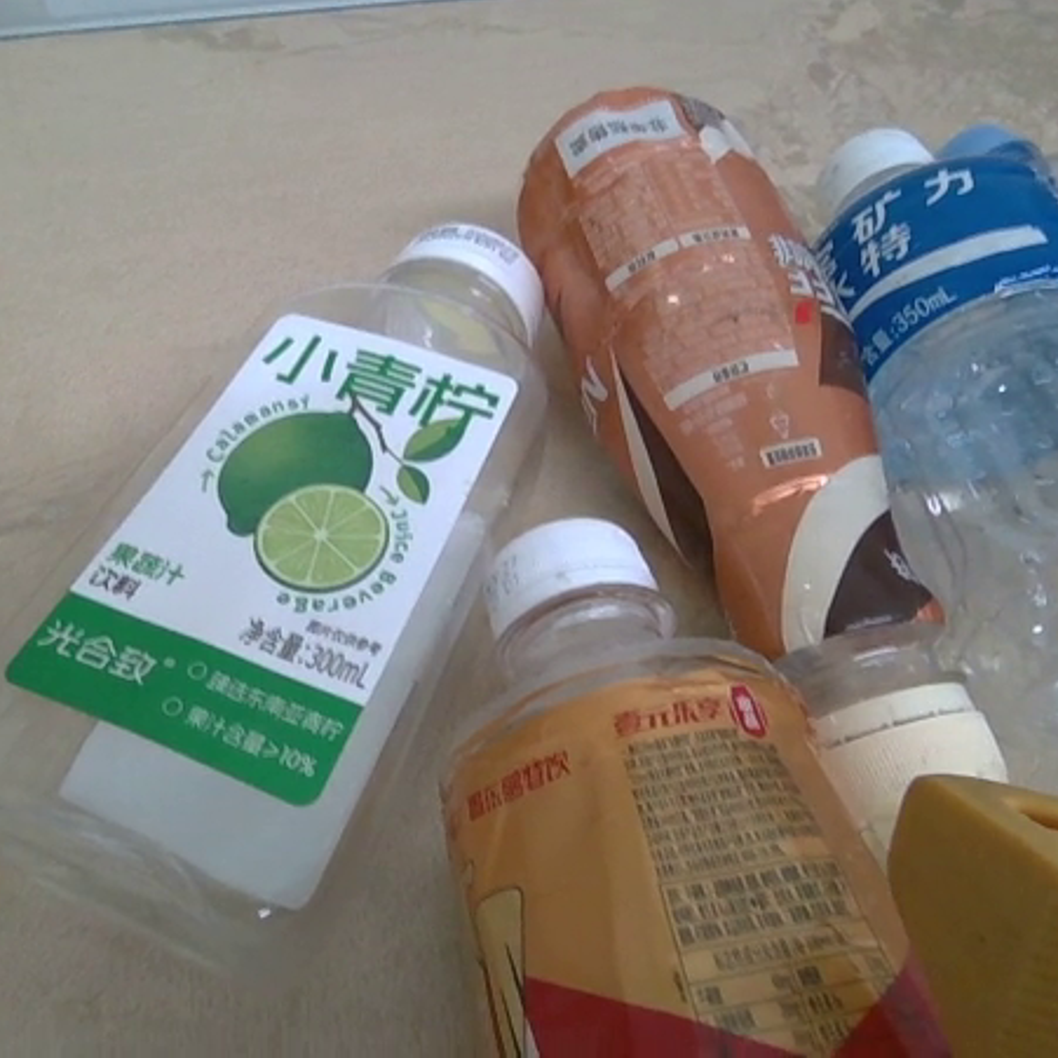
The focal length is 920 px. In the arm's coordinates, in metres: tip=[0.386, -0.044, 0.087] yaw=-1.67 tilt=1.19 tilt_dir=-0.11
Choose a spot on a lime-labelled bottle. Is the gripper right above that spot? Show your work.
Lime-labelled bottle: pixel (174, 751)
Where the gripper would land: (411, 996)
Gap right in the picture ≈ -0.035 m
Gap up in the picture ≈ 0.021 m
Picture right, in the arm's axes = (cos(yaw), sin(yaw)) = (cos(-1.67), sin(-1.67)) = (-0.099, -0.995)
Picture up, in the arm's axes = (-sin(yaw), cos(yaw)) = (0.995, -0.099)
Move = gap right · picture right + gap up · picture up = -0.035 · (-0.099, -0.995) + 0.021 · (0.995, -0.099) = (0.024, 0.033) m
Target = tip + move = (0.386, -0.044) + (0.024, 0.033) = (0.410, -0.011) m
Distance to move = √(0.024² + 0.033²) = 0.041 m
Lined up (within 0.02 m)? 0.041 ≥ 0.02, so no
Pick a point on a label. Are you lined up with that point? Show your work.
Label: pixel (231, 625)
Where the gripper would land: (411, 996)
Gap right in the picture ≈ -0.030 m
Gap up in the picture ≈ 0.042 m
Picture right, in the arm's axes = (cos(yaw), sin(yaw)) = (cos(-1.67), sin(-1.67)) = (-0.099, -0.995)
Picture up, in the arm's axes = (-sin(yaw), cos(yaw)) = (0.995, -0.099)
Move = gap right · picture right + gap up · picture up = -0.030 · (-0.099, -0.995) + 0.042 · (0.995, -0.099) = (0.045, 0.026) m
Target = tip + move = (0.386, -0.044) + (0.045, 0.026) = (0.431, -0.018) m
Distance to move = √(0.045² + 0.026²) = 0.052 m
Lined up (within 0.02 m)? 0.052 ≥ 0.02, so no
